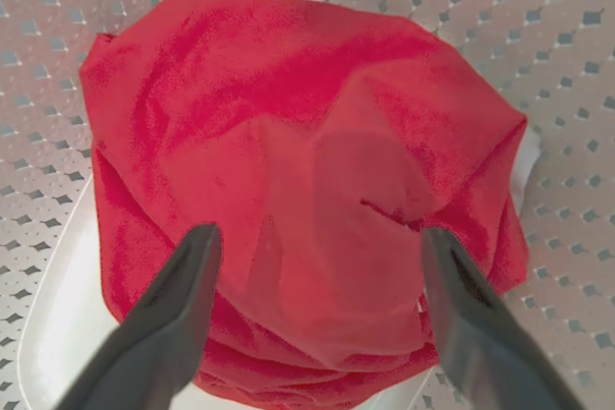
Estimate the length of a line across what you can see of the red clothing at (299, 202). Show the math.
Physical size: about 16.4 cm
Opposite edges: (96, 204), (511, 201)
Size in pixels = sqrt((511 - 96)^2 + (204 - 201)^2) = 415 px
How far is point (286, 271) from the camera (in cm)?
16.3
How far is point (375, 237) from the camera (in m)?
0.16
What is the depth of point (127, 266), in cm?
19.9
